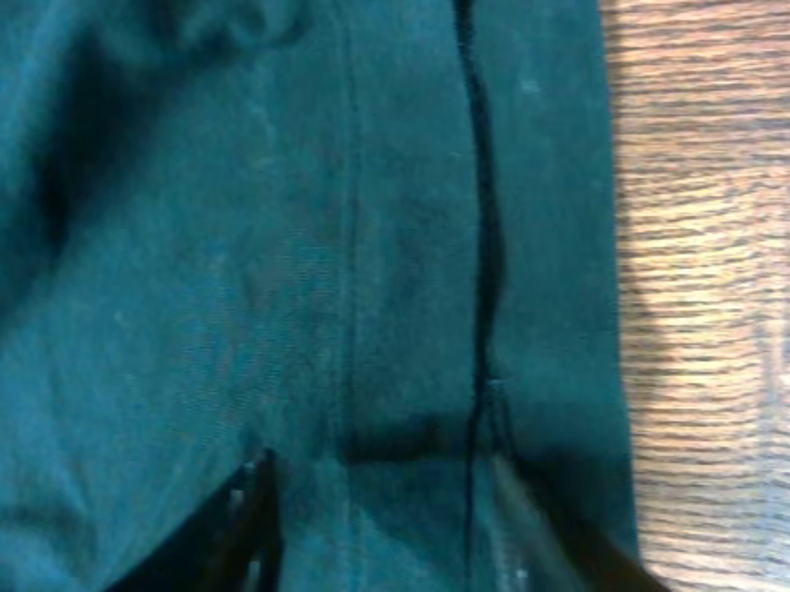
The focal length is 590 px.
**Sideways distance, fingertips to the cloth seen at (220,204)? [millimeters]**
left 35 millimetres

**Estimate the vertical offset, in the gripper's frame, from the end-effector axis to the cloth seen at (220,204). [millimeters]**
up 34 millimetres

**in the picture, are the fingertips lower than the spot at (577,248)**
yes

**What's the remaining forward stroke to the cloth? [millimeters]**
38 millimetres

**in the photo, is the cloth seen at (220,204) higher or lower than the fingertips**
higher

